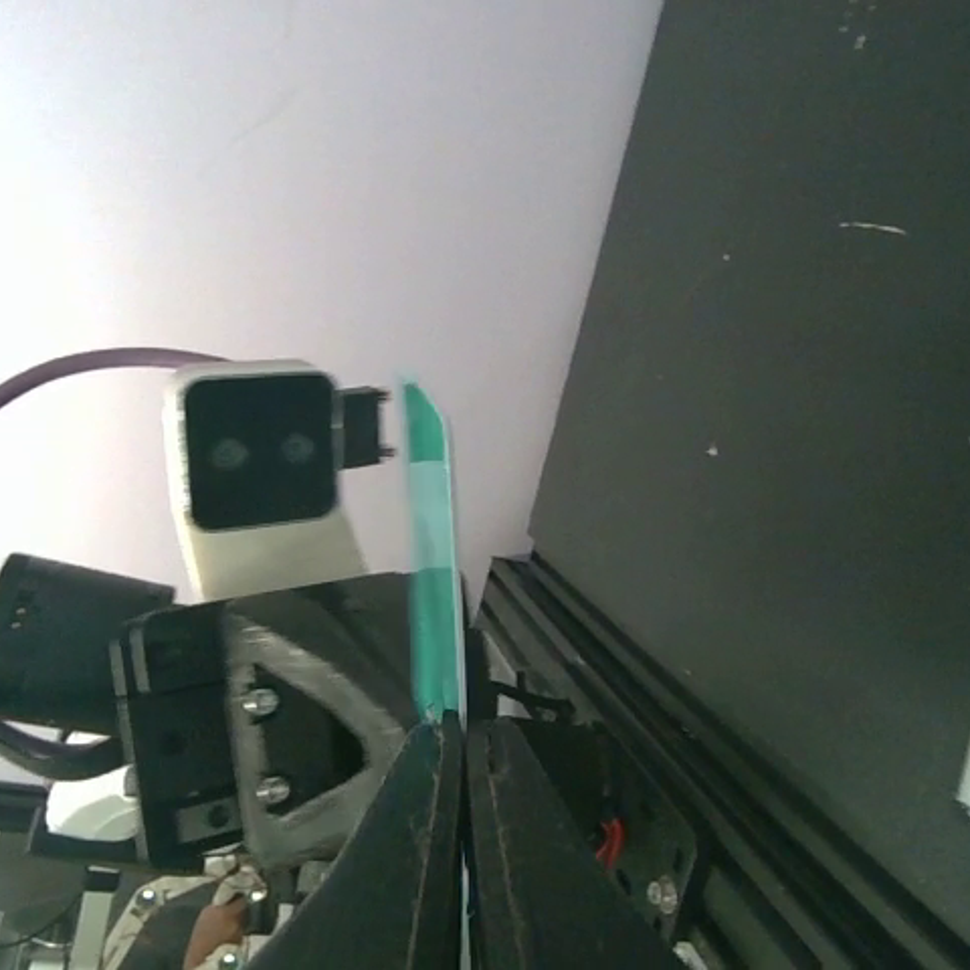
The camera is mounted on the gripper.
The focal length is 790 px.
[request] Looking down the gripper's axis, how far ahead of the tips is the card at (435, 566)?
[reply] I'd say 43 millimeters.
